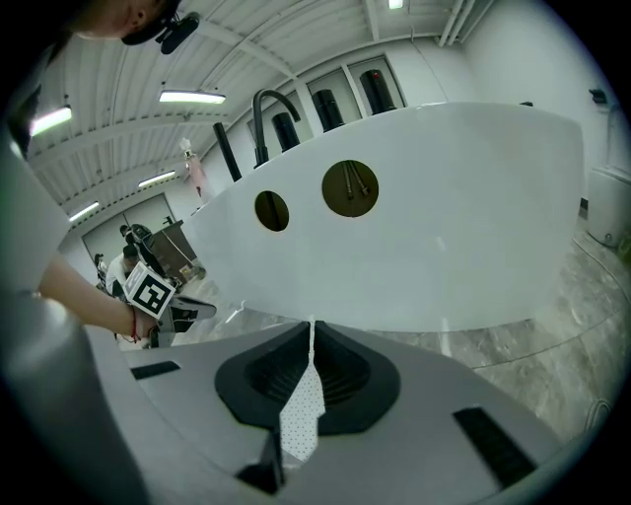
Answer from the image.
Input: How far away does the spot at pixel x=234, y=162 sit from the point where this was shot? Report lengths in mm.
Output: 363
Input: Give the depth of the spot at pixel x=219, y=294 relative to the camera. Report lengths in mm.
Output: 1077
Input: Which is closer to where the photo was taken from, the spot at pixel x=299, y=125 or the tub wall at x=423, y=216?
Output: tub wall at x=423, y=216
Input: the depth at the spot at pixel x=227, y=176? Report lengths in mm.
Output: 3837
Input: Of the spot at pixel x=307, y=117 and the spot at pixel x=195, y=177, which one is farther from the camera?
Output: spot at pixel x=307, y=117
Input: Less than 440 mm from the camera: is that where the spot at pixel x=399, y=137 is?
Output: yes
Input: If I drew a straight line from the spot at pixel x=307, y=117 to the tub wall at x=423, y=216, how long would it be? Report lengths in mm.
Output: 3444
